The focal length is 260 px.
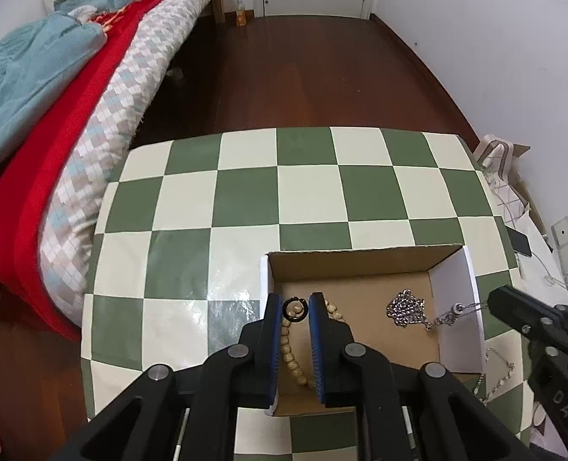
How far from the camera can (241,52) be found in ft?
4.082

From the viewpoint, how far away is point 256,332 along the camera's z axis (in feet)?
0.293

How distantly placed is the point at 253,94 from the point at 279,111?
176 mm

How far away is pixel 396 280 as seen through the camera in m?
0.251

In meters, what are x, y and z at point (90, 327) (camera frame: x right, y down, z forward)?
(-0.228, 0.113, 0.228)

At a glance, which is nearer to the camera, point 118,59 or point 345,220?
point 345,220

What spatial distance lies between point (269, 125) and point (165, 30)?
54.3 cm

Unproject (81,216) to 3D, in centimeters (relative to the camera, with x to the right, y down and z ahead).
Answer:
(-29.9, -2.0, 29.8)

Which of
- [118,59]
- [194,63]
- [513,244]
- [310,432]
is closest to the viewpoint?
[310,432]

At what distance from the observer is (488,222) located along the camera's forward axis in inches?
11.01

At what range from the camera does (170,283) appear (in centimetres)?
25.4

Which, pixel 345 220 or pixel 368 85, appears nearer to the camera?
pixel 345 220

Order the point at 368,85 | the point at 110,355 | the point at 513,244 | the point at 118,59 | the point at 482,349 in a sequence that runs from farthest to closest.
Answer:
the point at 368,85 → the point at 513,244 → the point at 118,59 → the point at 110,355 → the point at 482,349

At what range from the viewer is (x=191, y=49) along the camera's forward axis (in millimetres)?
1306

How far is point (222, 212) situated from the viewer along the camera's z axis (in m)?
0.288

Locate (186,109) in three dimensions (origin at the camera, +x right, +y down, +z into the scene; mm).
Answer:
(-436, -541, 1018)

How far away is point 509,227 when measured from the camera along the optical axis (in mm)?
543

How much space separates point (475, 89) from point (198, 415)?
4.276 feet

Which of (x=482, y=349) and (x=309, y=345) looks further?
(x=309, y=345)

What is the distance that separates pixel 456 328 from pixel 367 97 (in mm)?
1130

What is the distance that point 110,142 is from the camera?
1.194 ft

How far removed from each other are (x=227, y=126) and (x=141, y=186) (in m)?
0.741

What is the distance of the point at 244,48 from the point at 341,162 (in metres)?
1.418
